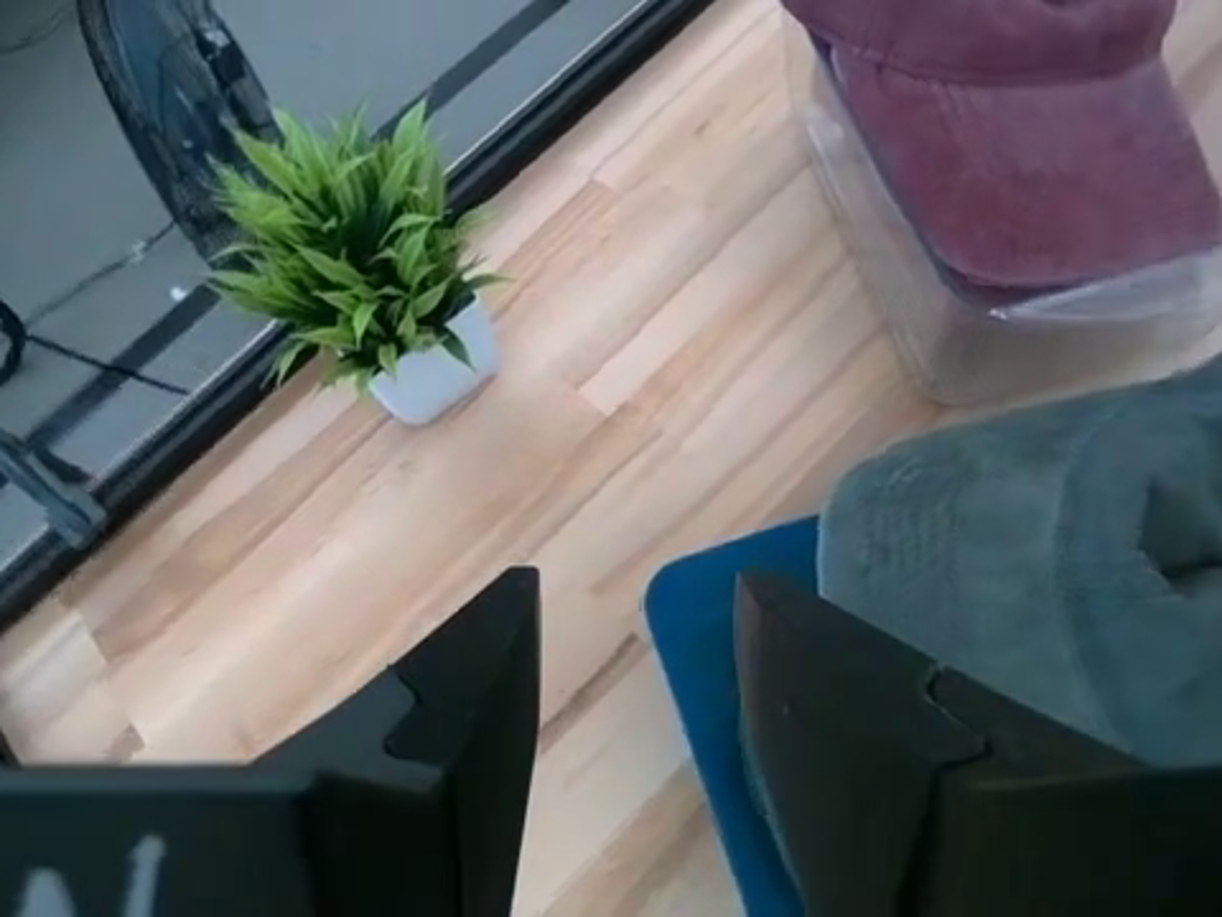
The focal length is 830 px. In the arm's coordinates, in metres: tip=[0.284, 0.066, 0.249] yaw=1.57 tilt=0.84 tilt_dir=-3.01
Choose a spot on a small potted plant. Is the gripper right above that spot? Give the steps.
Small potted plant: pixel (360, 243)
Where the gripper would land: (692, 802)
Offset right in the picture ~ -0.116 m
Offset up in the picture ~ 0.203 m
Picture right, in the arm's axes = (cos(yaw), sin(yaw)) = (cos(1.57), sin(1.57)) = (0.001, 1.000)
Picture up, in the arm's axes = (-sin(yaw), cos(yaw)) = (-1.000, 0.001)
Move = offset right * picture right + offset up * picture up = -0.116 * (0.001, 1.000) + 0.203 * (-1.000, 0.001) = (-0.203, -0.116) m
Goal = tip + move = (0.284, 0.066) + (-0.203, -0.116) = (0.081, -0.050) m
Distance to move = sqrt((-0.203)**2 + (-0.116)**2) = 0.234 m
Lined up (within 0.02 m)? 0.234 >= 0.02, so no
